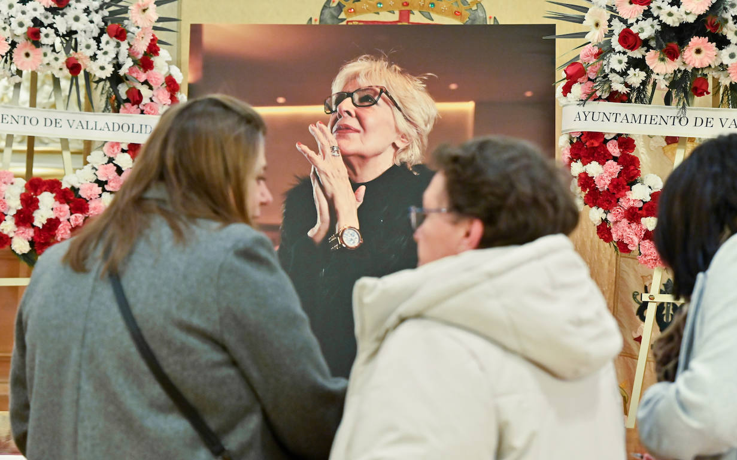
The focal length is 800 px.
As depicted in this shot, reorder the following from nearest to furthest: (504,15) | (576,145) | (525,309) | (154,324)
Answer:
1. (525,309)
2. (154,324)
3. (576,145)
4. (504,15)

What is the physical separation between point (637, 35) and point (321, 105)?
1870 millimetres

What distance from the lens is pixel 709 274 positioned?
1.54 m

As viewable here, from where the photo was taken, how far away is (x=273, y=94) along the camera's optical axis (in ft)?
16.0

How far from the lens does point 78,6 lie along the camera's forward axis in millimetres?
4205

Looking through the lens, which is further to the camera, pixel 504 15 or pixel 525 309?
pixel 504 15

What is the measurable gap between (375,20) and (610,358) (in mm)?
4351

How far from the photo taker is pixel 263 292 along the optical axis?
4.80 ft

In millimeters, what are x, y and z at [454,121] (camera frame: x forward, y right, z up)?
(4928, 524, 665)

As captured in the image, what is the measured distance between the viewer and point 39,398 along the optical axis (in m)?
1.53

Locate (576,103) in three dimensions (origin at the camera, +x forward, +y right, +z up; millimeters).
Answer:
(4244, 1093, 663)

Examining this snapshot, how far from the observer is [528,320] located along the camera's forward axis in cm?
121

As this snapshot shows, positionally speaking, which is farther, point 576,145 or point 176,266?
point 576,145

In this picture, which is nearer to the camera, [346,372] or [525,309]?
[525,309]

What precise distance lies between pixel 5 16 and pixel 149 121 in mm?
878

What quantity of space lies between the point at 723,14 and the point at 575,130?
2.91 feet

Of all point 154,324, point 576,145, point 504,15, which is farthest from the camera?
point 504,15

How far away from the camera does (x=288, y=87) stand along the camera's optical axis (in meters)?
4.90

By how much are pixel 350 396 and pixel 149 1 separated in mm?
3549

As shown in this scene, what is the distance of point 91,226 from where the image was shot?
1579 millimetres

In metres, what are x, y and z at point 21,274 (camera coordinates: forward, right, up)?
(5.68, -2.46, -0.31)

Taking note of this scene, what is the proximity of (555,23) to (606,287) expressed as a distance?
5.93 feet

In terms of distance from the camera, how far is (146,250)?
4.84 ft
